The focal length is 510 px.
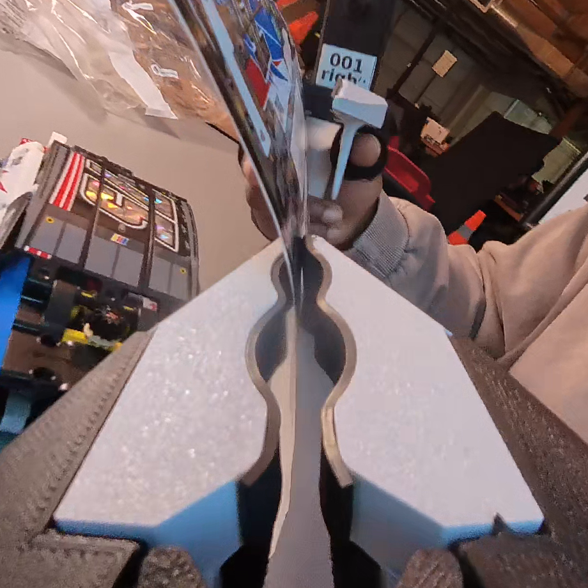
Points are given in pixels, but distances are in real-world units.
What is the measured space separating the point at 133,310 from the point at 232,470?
0.475 ft

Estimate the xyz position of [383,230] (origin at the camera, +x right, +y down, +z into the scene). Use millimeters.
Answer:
(73, -52, 416)

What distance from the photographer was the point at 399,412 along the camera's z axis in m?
0.080

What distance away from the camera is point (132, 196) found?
0.244m

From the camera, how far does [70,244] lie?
0.655ft

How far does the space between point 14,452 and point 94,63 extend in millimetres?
550

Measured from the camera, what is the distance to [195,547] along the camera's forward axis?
6.8 centimetres

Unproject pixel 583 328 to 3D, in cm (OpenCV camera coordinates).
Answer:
(20.5, 2.4, 36.2)

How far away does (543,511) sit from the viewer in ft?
0.216

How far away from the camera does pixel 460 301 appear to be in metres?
0.472

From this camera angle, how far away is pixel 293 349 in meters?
0.370

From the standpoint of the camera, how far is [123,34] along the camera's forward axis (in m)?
0.604

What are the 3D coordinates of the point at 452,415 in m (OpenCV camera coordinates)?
(0.024, 0.019, 0.079)

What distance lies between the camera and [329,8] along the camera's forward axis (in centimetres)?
34.3
